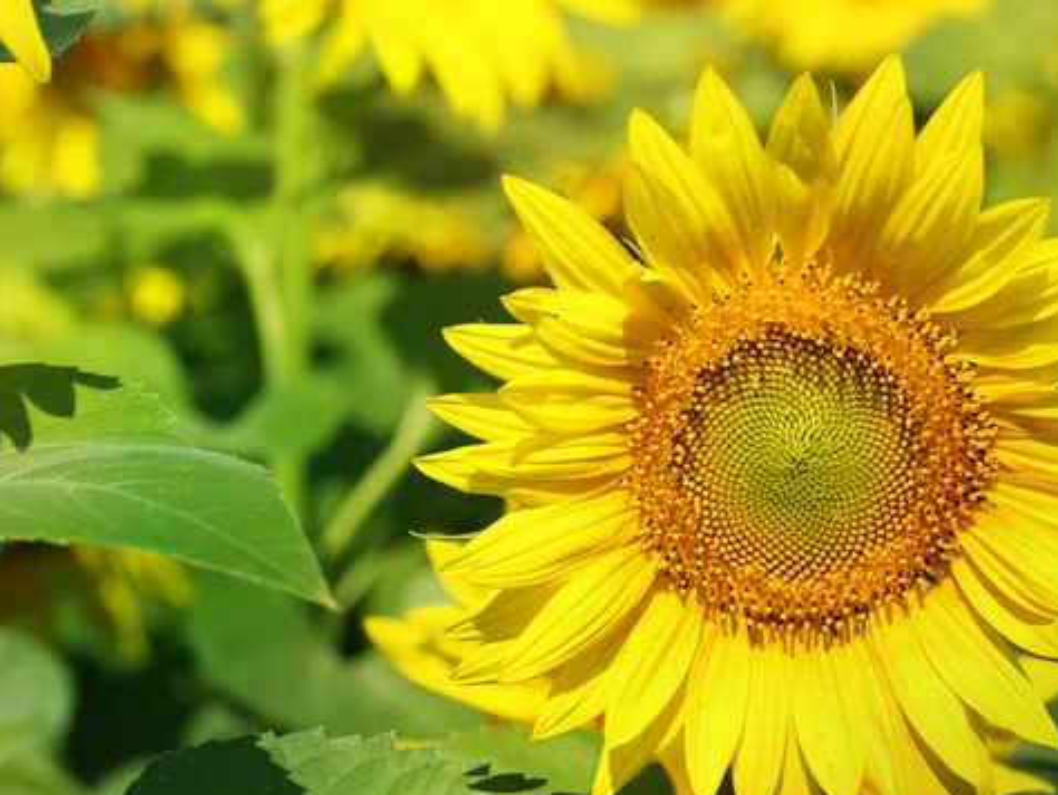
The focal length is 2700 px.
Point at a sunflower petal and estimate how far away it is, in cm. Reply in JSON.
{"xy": [547, 541], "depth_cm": 64.3}
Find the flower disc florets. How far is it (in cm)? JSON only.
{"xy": [809, 452], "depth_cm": 66.3}
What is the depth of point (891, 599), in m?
0.65
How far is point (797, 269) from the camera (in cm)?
65.3
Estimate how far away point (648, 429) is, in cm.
66.0
